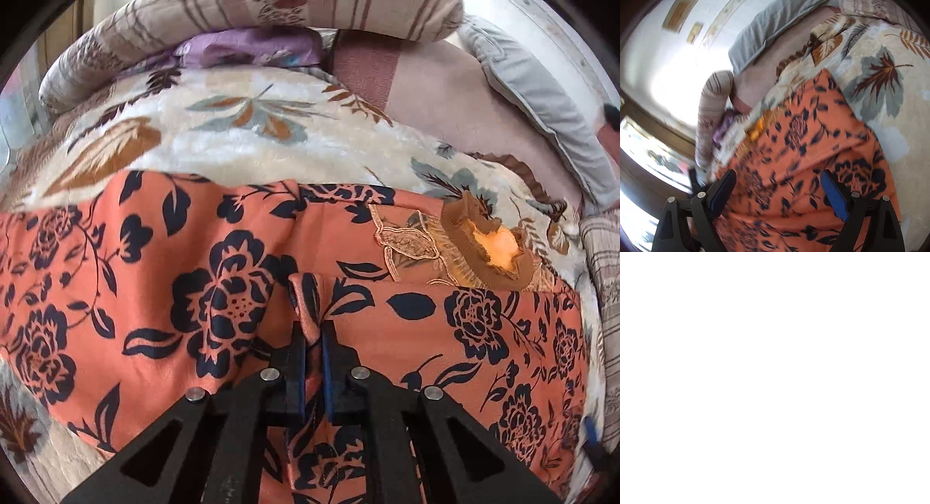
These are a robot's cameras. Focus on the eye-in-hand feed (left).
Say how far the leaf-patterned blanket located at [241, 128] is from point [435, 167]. around 0.240 m
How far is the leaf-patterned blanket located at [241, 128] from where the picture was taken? around 0.206 m
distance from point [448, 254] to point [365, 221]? around 0.074 m
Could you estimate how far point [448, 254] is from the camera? around 0.169 m
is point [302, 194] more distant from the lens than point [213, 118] nope
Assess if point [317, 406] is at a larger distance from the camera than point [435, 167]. nope
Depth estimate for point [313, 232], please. around 0.153 m
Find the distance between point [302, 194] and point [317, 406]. around 0.132 m
